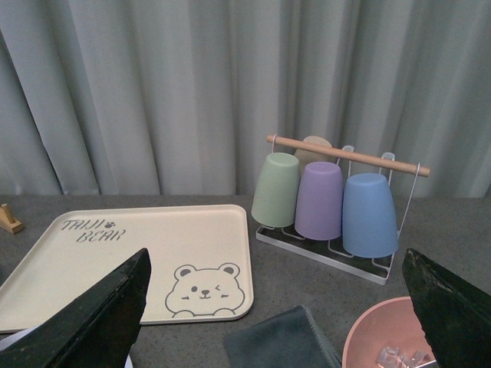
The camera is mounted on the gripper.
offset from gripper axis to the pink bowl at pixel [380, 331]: 14 centimeters to the right, then 23 centimeters down
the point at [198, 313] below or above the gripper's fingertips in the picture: below
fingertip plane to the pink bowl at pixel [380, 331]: 13 centimeters
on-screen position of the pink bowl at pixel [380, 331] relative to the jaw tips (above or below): below
